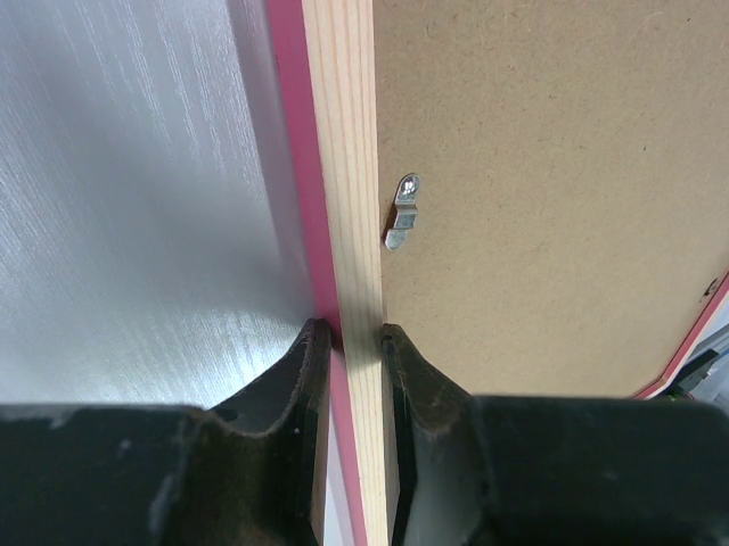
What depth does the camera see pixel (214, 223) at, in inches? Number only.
4.4
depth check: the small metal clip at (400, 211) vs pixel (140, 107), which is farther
small metal clip at (400, 211)
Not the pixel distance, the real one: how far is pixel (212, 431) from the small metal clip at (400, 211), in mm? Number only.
98
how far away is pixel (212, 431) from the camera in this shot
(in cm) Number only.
3.9
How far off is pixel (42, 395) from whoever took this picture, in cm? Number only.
11.4
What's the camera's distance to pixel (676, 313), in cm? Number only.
32.7
